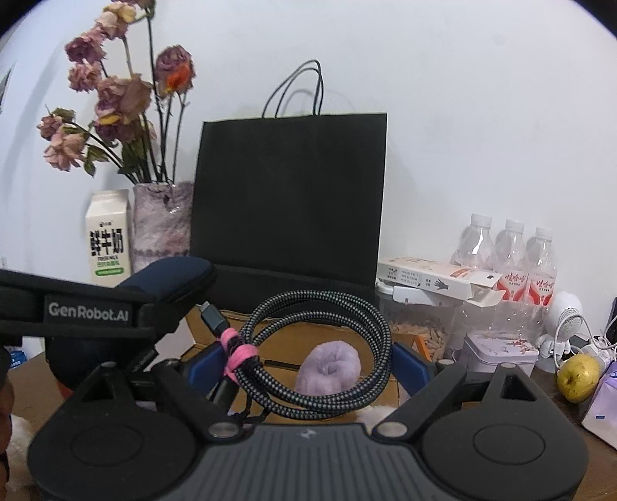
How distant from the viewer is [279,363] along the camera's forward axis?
1.205ft

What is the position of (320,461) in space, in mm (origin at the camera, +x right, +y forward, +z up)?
(2, 47, -35)

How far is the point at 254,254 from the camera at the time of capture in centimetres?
35.7

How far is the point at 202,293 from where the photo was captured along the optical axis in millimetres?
196

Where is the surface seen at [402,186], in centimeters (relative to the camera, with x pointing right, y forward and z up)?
(14.1, 40.2, 13.8)

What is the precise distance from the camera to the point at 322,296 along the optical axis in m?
0.167

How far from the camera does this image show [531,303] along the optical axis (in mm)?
343

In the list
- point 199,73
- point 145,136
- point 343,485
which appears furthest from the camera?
point 199,73

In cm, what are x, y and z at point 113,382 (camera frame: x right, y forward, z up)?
(-6.0, 6.8, -3.2)

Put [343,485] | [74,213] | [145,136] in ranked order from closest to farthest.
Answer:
[343,485]
[145,136]
[74,213]

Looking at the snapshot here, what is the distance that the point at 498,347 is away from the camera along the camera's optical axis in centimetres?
30.6

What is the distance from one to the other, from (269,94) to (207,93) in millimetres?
128

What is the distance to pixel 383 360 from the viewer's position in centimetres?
13.0

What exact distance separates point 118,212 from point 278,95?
0.317 m

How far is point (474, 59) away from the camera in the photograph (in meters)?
0.312

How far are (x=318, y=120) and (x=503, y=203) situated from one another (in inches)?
12.25

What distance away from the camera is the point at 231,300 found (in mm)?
375

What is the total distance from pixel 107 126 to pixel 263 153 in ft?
0.717

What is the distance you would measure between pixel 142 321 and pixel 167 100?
0.245 m

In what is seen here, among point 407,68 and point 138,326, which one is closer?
point 138,326

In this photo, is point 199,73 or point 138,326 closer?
point 138,326

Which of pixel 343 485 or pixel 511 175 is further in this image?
pixel 511 175
